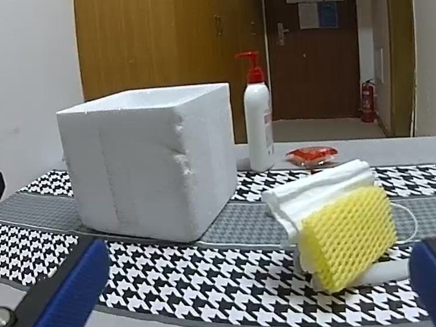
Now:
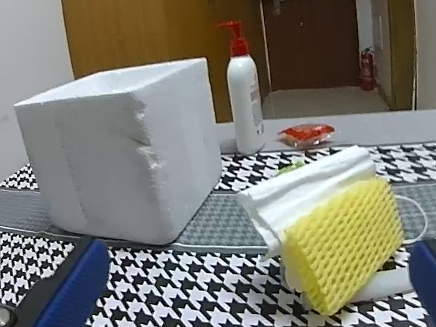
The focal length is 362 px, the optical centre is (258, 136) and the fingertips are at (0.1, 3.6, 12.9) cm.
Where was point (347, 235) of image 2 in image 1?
[350, 229]
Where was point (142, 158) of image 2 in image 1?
[177, 165]
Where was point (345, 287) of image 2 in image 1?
[349, 270]
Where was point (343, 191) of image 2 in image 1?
[348, 194]
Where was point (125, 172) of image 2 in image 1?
[161, 177]
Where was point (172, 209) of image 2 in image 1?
[198, 211]
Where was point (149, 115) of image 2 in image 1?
[185, 128]
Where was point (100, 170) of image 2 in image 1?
[137, 175]
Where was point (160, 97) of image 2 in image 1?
[193, 114]
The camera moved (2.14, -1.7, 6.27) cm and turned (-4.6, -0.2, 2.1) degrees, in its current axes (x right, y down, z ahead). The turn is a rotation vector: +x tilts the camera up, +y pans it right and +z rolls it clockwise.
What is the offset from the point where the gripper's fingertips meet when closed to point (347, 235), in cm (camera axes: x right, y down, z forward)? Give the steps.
Match in image 1: (350, 229)
Lens distortion: small
Without the rotation = (350, 229) rotated by (4.6, 0.2, -2.1) degrees = (353, 195)
Disparity in y = 195 - 235 = -40 px
Pixels from centre = 195 - 136 = 59 px
Depth = (focal length × move down - pixels from centre × move ahead) / disparity = (362 × (-1.7) - 59 × 6.27) / (-40) = (-615.4 - 369.93) / (-40) = -985.33 / (-40) = 24.6 cm
Right of the camera ≈ 6.4 cm
Down from the camera ≈ 7.1 cm
From the fingertips = (right, down, depth) - fingertips = (6.4, 7.1, 24.6) - (0.1, 3.6, 12.9) = (6.3, 3.5, 11.7) cm
Would the fingertips close on that exact spot? no
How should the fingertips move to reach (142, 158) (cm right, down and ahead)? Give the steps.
Match in image 1: (177, 165)
Lens distortion: too large to triangulate
Depth by eye ≈ 31.4 cm
Right of the camera ≈ -10.5 cm
Down from the camera ≈ 2.0 cm
From the fingertips = (right, down, depth) - fingertips = (-10.5, 2.0, 31.4) - (0.1, 3.6, 12.9) = (-10.6, -1.6, 18.5) cm
Would the fingertips close on that exact spot? no
